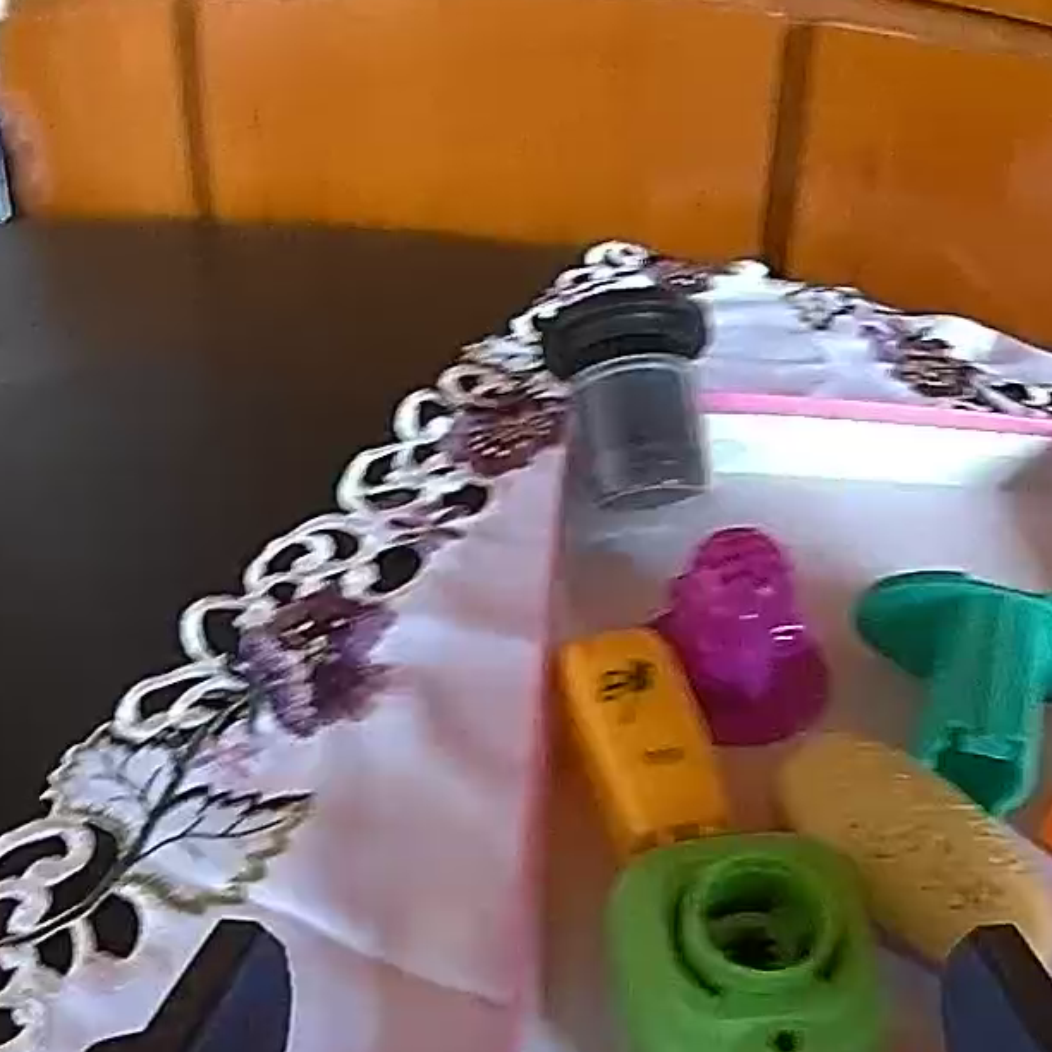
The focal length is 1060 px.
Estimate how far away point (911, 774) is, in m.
0.234
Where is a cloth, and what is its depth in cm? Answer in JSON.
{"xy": [365, 654], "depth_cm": 30.2}
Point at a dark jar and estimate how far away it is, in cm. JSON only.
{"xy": [631, 404], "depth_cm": 31.9}
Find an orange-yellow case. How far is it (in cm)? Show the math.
Pixel: (640, 740)
Endpoints: (577, 760), (700, 715)
Span in pixels = √((700 − 577)² + (760 − 715)²) = 131 px
Actual span ≈ 3.0 cm
Depth = focal length × actual span ÷ span in pixels = 1060 × 3.0 ÷ 131 = 24.3 cm
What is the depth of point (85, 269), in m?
0.560
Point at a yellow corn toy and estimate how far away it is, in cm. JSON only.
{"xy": [923, 851], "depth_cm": 21.6}
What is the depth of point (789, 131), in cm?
51.8
